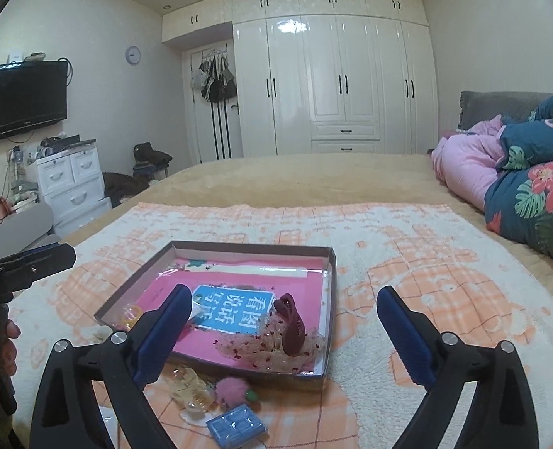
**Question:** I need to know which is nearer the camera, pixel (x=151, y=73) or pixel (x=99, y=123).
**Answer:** pixel (x=99, y=123)

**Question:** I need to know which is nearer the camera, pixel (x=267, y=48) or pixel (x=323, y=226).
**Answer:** pixel (x=323, y=226)

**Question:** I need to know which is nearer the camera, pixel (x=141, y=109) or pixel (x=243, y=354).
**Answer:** pixel (x=243, y=354)

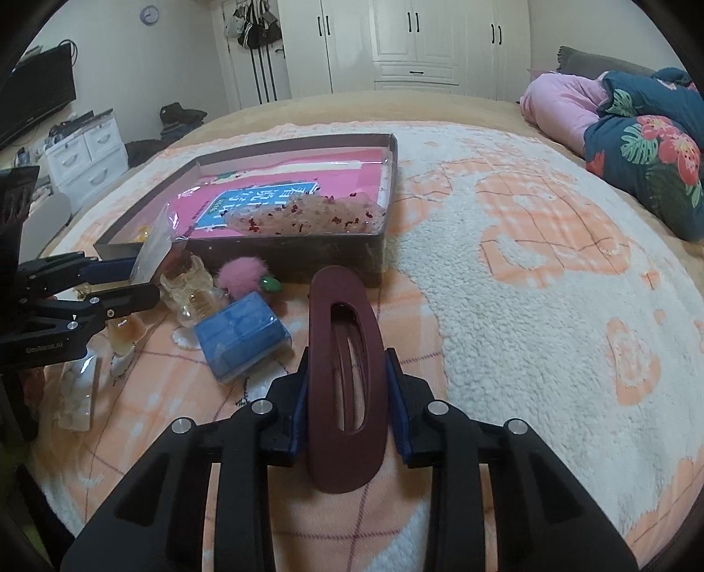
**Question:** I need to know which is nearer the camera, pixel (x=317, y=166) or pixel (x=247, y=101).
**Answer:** pixel (x=317, y=166)

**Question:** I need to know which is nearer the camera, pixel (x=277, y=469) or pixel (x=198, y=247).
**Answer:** pixel (x=277, y=469)

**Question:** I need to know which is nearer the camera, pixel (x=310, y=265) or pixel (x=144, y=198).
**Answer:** pixel (x=310, y=265)

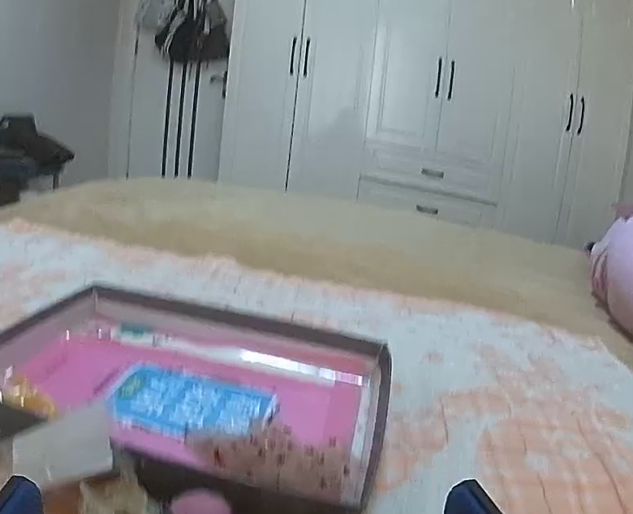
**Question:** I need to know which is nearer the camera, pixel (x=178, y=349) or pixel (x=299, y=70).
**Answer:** pixel (x=178, y=349)

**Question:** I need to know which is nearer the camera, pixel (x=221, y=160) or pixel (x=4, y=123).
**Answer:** pixel (x=4, y=123)

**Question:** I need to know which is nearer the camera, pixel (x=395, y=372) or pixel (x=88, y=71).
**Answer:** pixel (x=395, y=372)

